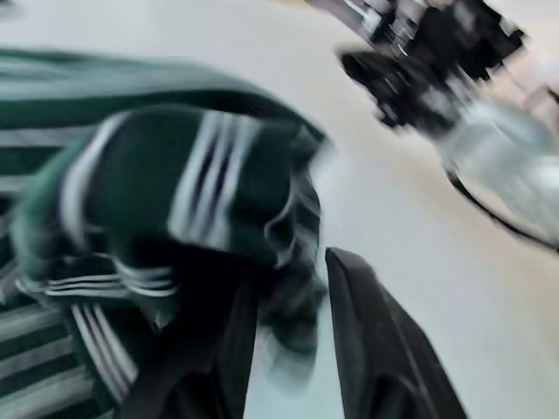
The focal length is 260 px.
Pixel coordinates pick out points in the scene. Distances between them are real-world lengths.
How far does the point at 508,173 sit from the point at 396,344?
222 mm

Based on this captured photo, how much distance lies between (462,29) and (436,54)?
23mm

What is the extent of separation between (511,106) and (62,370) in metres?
0.319

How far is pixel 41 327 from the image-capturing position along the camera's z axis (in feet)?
0.320

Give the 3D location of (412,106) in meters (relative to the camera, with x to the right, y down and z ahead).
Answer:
(0.114, -0.108, 0.236)

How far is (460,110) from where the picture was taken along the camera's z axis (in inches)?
8.55

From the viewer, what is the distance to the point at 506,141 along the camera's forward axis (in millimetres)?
201

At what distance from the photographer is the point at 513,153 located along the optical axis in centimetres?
20.0

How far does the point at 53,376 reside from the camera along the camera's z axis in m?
0.098

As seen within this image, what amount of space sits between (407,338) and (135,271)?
6.5 centimetres

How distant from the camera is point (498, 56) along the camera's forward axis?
20.6cm

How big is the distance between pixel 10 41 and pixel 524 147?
1.360 ft

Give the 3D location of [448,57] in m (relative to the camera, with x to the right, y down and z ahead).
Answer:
(0.135, -0.141, 0.218)

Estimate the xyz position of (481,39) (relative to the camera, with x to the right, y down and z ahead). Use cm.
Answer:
(15.5, -14.8, 20.6)

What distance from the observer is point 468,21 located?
20.5cm

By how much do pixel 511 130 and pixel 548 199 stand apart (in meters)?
0.058

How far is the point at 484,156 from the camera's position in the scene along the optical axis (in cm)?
21.5

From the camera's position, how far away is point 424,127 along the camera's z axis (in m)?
0.241
